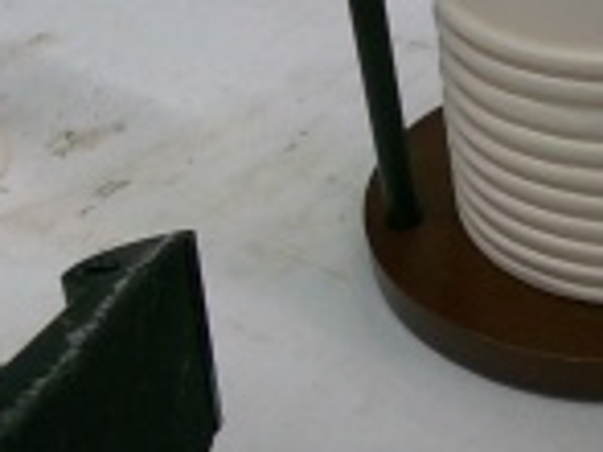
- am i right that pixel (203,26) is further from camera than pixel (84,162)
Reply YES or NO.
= YES.
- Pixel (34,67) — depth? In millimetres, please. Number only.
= 312
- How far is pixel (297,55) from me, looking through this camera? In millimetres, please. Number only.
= 287
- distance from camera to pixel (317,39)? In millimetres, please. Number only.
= 293
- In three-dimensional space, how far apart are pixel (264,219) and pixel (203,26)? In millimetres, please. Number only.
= 118
